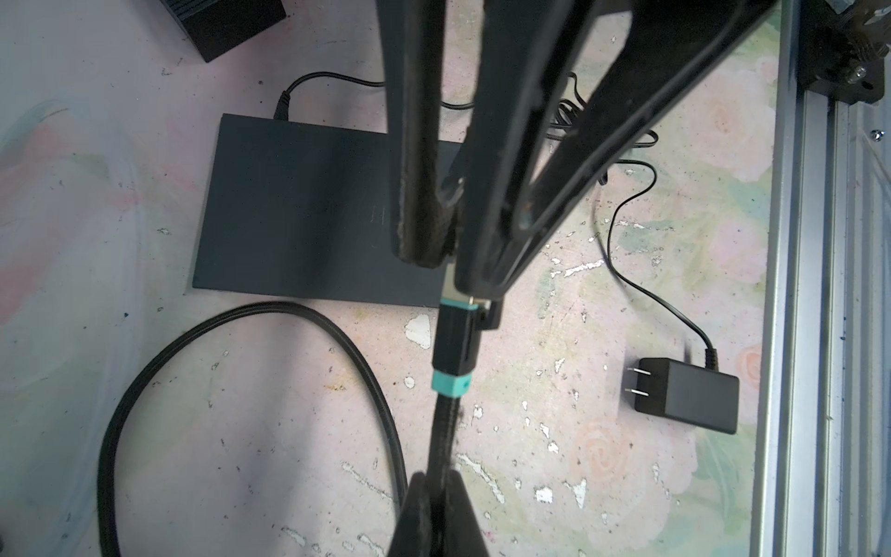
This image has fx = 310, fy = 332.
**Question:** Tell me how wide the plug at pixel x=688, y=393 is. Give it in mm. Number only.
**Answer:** 33

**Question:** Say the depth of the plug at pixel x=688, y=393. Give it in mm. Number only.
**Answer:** 191

